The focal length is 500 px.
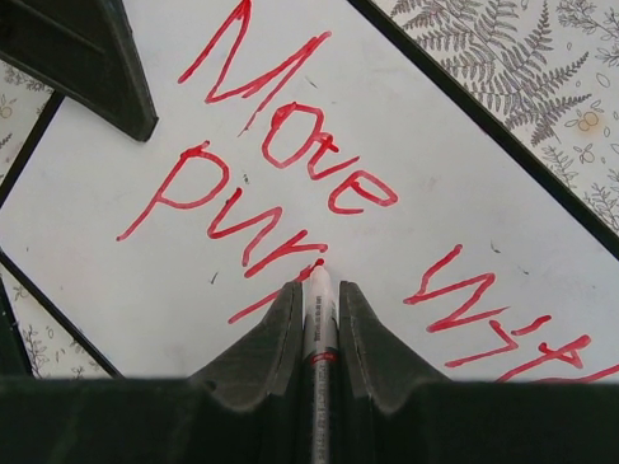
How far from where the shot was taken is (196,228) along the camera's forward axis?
0.704 feet

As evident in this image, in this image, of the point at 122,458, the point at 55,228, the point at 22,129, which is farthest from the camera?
the point at 22,129

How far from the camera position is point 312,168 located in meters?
0.19

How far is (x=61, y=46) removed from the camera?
0.20m

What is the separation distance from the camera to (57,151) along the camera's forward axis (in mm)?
230

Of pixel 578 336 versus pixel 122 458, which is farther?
pixel 578 336

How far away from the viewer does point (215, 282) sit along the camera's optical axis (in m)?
0.22

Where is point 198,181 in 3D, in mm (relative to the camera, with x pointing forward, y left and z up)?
(210, 46, 21)

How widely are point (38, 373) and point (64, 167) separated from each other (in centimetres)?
13.3

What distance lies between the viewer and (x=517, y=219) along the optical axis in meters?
0.18

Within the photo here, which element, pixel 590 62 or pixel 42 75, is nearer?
pixel 42 75

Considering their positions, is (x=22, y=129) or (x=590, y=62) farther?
(x=22, y=129)

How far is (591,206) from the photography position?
0.916 ft

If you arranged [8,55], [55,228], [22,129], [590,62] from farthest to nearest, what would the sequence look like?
1. [22,129]
2. [590,62]
3. [55,228]
4. [8,55]

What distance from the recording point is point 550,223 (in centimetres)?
17.3

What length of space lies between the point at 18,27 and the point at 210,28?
3.22 inches

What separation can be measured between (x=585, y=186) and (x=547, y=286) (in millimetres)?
136

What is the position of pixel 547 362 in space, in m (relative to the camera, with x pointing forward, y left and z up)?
(0.183, -0.089, -0.049)

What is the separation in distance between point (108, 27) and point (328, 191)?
10.6 cm

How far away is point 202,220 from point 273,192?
0.115 feet

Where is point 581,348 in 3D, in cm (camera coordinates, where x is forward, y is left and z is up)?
(17.8, -10.0, -4.3)

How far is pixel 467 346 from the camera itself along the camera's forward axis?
0.621 feet
